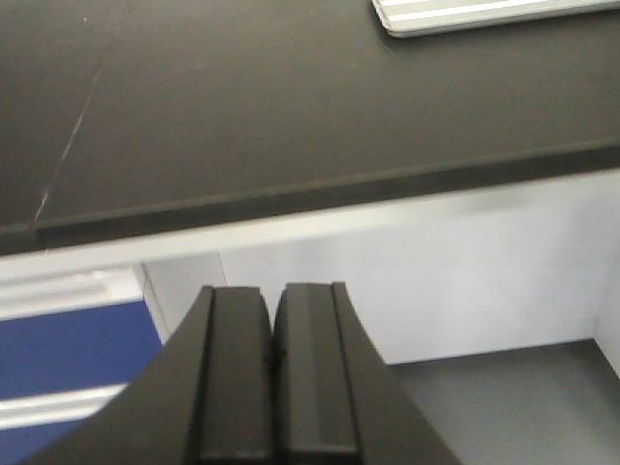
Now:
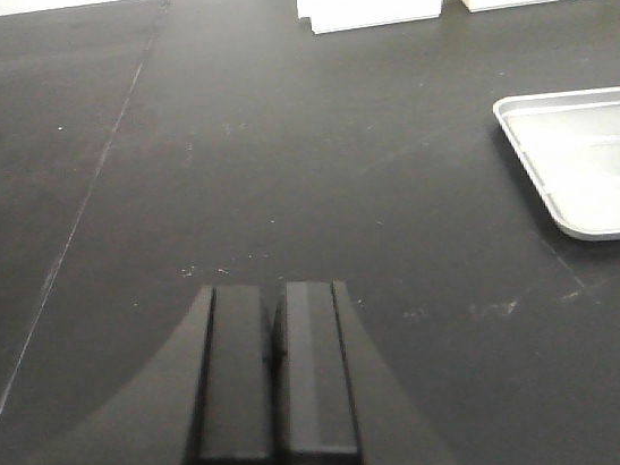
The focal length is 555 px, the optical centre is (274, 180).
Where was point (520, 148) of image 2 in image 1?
[378, 5]
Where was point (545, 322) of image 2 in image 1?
[370, 70]
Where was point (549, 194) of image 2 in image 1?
[389, 23]
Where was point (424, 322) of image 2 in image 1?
[308, 75]
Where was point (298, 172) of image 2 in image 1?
[245, 28]
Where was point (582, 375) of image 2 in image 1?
[381, 84]
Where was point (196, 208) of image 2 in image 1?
[181, 46]
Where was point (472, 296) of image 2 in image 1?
[335, 65]
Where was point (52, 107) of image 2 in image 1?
[76, 10]
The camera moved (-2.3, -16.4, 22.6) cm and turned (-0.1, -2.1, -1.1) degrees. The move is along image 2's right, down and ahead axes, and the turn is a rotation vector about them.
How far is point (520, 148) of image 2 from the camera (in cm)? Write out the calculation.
In image 1: (378, 5)
Lens distortion: small
Corrected for the turn = (378, 5) rotated by (0.1, 2.1, 1.1) degrees = (403, 5)
Parallax in y = 5 - 148 = -143 px
Pixels from centre = 5 - 180 = -175 px
Depth = (focal length * move down - pixels from centre * move ahead) / parallax = (555 * (-16.4) - (-175) * 22.6) / (-143) = (-9102 - (-3955)) / (-143) = -5147 / (-143) = 36.0 cm
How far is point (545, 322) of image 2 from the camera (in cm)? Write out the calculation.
In image 1: (370, 70)
Lens distortion: small
Corrected for the turn = (370, 70) rotated by (0.1, 2.1, 1.1) degrees = (393, 70)
Parallax in y = 70 - 322 = -252 px
Pixels from centre = 70 - 180 = -110 px
Depth = (focal length * move down - pixels from centre * move ahead) / parallax = (555 * (-16.4) - (-110) * 22.6) / (-252) = (-9102 - (-2486)) / (-252) = -6616 / (-252) = 26.3 cm
